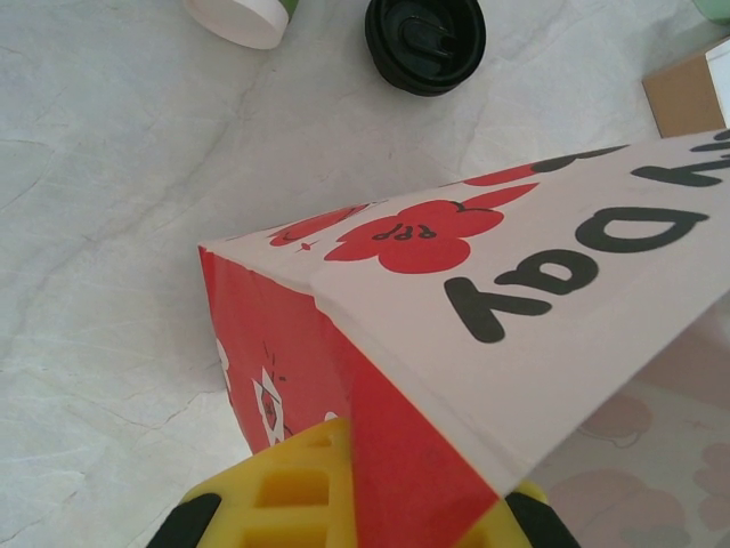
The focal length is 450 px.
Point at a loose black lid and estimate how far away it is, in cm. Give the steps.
Location: (424, 40)
Endpoints: (368, 48), (485, 48)
Size in the image = 485 − 368 = 117 px
Real size ≈ 8.9 cm
Depth = focal length × real size ÷ size in the image = 450 × 8.9 ÷ 117 = 34.2 cm
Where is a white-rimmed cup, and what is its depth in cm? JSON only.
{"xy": [237, 17], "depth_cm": 27.0}
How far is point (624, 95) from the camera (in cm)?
42.6
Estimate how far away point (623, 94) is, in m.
0.426
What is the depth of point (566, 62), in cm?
40.3
